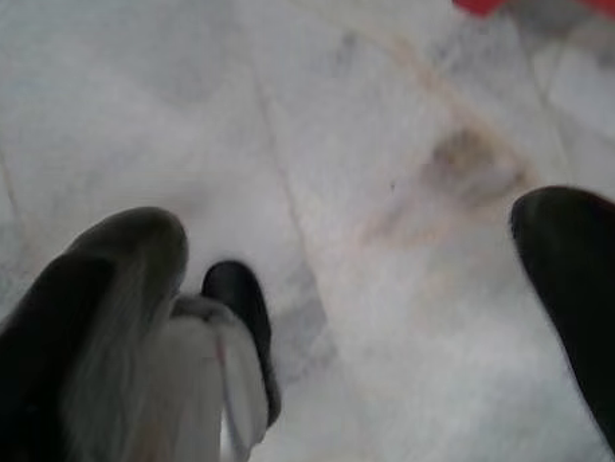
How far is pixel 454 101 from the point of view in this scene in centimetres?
65.5

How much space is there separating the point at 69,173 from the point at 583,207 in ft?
2.102

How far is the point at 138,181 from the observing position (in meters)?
0.638

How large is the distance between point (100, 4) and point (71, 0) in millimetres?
35

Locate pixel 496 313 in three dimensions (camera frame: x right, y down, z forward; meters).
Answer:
(0.220, 0.096, 0.653)

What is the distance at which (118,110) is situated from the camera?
639 mm

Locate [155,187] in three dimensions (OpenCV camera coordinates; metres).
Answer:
(-0.181, -0.052, 0.639)

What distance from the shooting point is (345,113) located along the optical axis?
0.651 metres

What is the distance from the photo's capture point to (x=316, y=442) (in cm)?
64.5

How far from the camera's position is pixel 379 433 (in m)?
0.647

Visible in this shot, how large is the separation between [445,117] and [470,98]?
3.8 cm

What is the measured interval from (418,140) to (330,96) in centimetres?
11.6

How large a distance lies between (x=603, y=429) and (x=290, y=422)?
1.957 feet

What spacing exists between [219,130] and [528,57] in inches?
14.84

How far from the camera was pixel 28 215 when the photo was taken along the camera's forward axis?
0.632 m

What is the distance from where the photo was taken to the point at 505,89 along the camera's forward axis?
0.657 metres

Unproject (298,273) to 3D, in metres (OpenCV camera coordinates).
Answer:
(-0.011, 0.049, 0.646)

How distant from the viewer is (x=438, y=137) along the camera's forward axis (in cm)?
65.5
